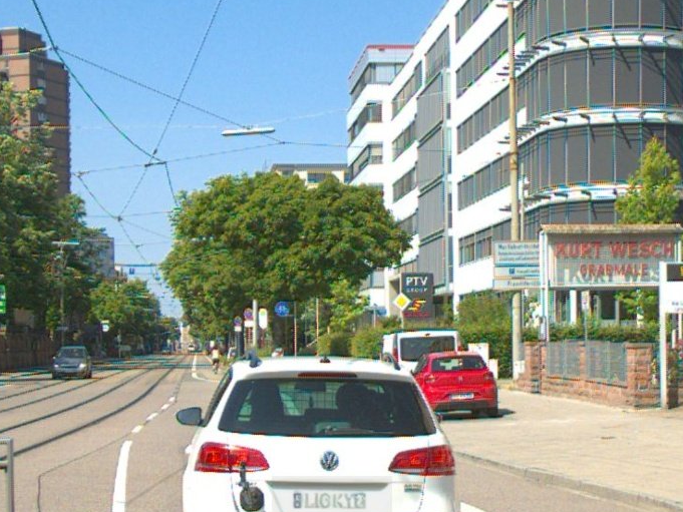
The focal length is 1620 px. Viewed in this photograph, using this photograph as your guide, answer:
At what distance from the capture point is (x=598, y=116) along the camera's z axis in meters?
69.6

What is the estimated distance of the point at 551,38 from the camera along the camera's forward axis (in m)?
70.8

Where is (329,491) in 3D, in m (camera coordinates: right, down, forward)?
(-0.07, 1.26, 9.05)

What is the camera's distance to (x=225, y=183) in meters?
76.0

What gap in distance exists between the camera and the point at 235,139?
53.1 m

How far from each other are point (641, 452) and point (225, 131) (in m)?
32.1

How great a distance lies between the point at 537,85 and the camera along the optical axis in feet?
237

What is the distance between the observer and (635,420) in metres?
28.3

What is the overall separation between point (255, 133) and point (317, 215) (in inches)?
786

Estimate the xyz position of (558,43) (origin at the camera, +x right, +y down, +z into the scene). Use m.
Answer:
(9.41, -8.79, 70.71)

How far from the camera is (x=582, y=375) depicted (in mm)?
39190

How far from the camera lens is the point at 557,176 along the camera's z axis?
233 feet

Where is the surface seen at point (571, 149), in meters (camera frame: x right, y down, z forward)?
(9.88, -4.35, 69.62)

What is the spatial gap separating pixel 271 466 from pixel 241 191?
68.3 m

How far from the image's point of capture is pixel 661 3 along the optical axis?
70.1 metres

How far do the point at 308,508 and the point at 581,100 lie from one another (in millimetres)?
61703

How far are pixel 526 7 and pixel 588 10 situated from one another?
197 inches
